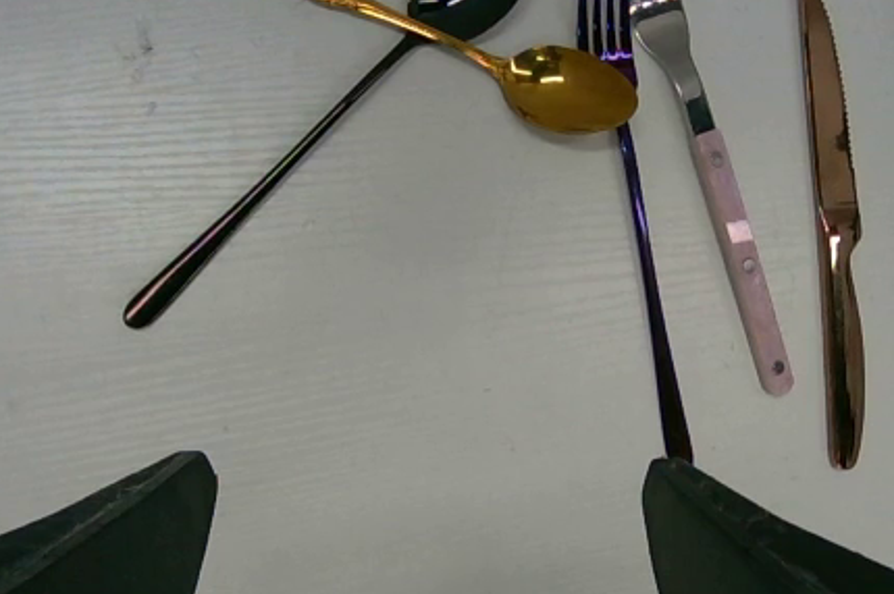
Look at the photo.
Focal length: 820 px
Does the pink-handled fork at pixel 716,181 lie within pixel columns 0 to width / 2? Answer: No.
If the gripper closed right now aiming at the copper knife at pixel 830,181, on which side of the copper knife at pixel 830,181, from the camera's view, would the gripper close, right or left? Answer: Left.
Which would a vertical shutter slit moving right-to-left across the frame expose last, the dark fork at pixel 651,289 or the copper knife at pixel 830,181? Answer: The dark fork.
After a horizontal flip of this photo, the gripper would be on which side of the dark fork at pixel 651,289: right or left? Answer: Right.
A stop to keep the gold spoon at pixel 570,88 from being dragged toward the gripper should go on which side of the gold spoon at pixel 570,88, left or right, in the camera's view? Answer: Left.
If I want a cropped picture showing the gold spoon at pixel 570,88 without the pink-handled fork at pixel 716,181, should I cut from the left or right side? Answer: Right.
